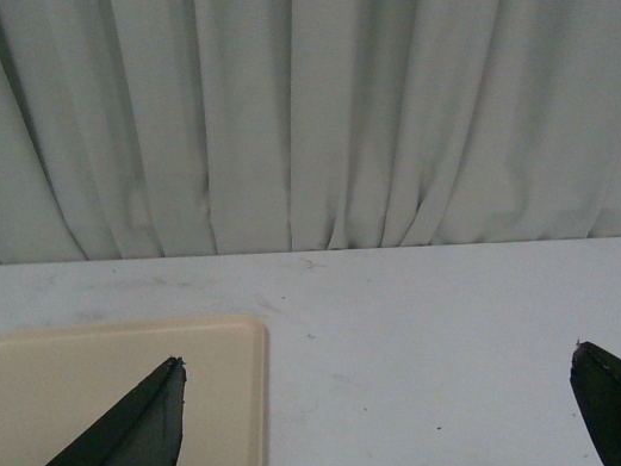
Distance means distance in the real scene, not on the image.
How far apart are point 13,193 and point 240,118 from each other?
296 millimetres

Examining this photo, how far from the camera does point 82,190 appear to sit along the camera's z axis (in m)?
0.585

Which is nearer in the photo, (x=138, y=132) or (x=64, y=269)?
(x=138, y=132)

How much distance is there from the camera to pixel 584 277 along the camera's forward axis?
0.576 meters

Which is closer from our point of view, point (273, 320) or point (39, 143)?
point (273, 320)

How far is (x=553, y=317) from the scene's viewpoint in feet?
1.681

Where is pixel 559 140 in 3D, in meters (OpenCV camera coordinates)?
(0.296, -0.110, 0.560)

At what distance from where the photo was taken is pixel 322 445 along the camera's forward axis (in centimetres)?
38.0

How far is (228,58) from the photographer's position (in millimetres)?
489

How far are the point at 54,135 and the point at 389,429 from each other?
0.480 m

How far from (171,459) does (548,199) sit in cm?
62.5

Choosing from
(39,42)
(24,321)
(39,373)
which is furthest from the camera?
(24,321)

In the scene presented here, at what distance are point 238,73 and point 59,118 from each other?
0.213 metres

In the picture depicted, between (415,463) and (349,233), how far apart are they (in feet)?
1.065

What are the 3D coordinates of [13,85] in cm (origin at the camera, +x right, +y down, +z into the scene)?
(-32.3, -16.1, 52.7)

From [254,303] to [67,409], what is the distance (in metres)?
0.216

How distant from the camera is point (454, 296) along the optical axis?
552 millimetres

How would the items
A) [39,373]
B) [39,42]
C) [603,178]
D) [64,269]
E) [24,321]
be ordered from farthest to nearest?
1. [64,269]
2. [603,178]
3. [24,321]
4. [39,42]
5. [39,373]

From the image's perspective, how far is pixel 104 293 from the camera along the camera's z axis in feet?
1.892

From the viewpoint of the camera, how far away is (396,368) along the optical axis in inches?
17.85

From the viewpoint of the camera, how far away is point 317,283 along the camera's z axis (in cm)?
58.2

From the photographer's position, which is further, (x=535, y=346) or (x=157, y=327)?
(x=157, y=327)

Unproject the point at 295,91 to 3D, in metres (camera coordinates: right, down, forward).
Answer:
(-0.016, -0.149, 0.507)
